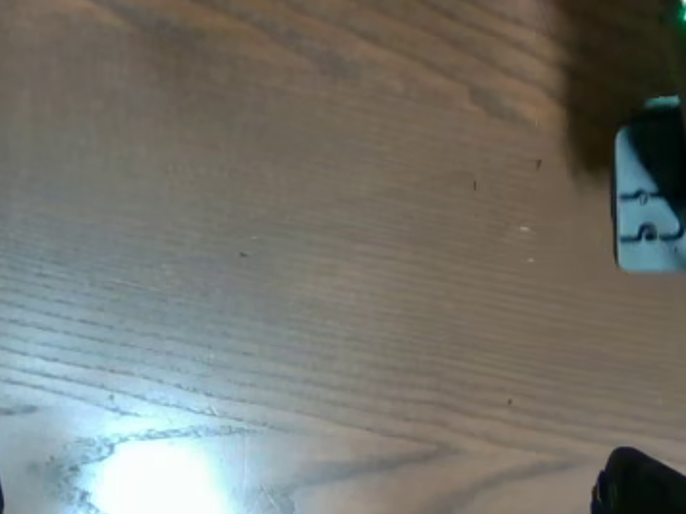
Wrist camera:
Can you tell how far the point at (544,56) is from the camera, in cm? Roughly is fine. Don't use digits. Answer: thirty-three centimetres
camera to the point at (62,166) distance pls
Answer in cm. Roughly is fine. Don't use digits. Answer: twenty-seven centimetres
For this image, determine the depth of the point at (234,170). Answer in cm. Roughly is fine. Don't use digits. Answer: thirty centimetres
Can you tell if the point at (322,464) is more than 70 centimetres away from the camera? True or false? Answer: false
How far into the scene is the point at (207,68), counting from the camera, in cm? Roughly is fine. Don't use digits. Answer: twenty-eight centimetres
